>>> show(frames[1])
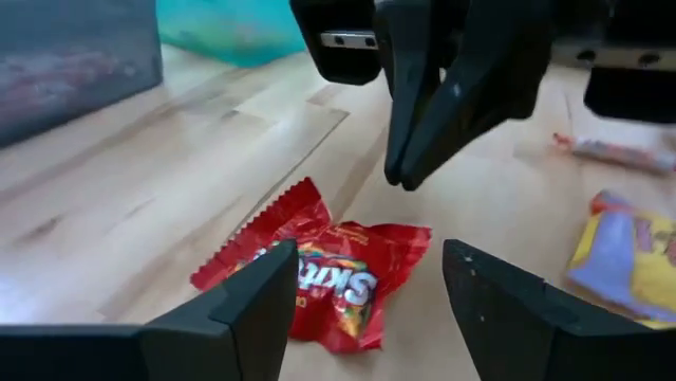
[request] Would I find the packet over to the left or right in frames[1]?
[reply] Right.
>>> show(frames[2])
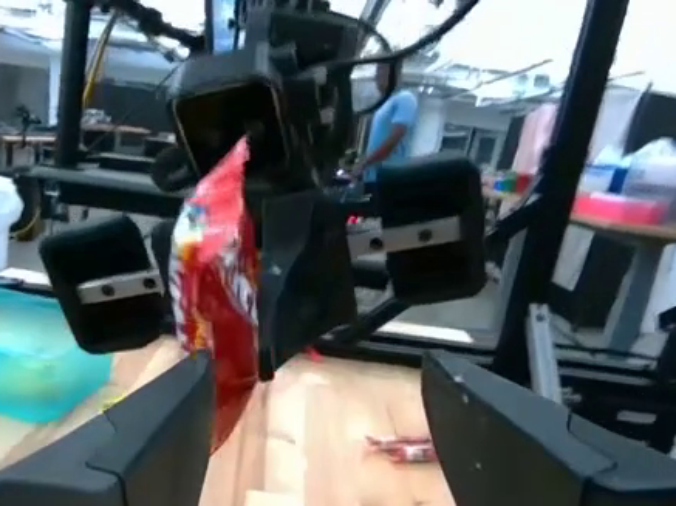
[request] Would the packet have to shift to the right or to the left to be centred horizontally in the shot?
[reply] Right.
